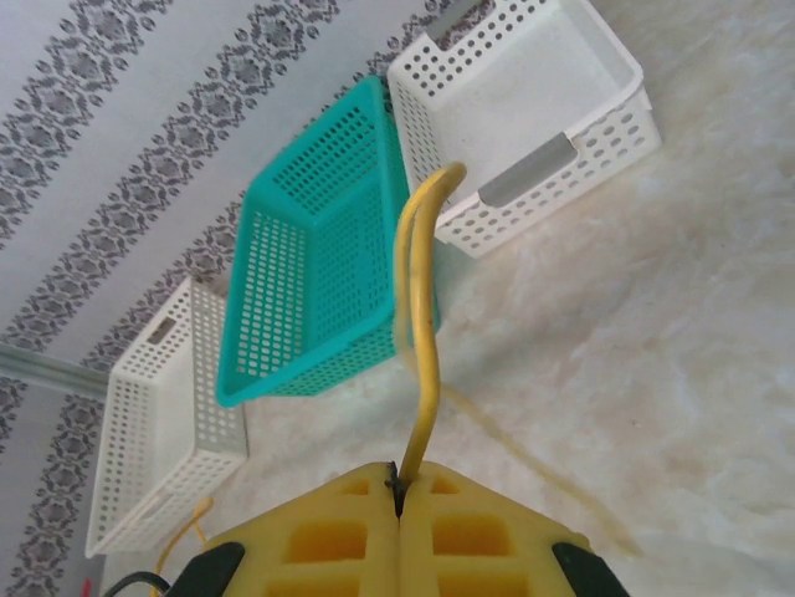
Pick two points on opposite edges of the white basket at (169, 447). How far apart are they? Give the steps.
Physical size ≈ 36.6 cm
Opposite edges: (161, 539), (196, 284)
Size in pixels = √((196 - 161)² + (539 - 284)²) = 257 px
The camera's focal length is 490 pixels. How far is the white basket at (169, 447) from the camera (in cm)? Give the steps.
Depth = focal length · physical size / size in pixels = 490 · 36.6 / 257 = 69.8 cm
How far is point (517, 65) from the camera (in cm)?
56.1
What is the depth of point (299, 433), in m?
0.57
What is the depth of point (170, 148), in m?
0.64
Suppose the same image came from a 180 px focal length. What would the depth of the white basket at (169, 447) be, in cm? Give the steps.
Depth = focal length · physical size / size in pixels = 180 · 36.6 / 257 = 25.6 cm
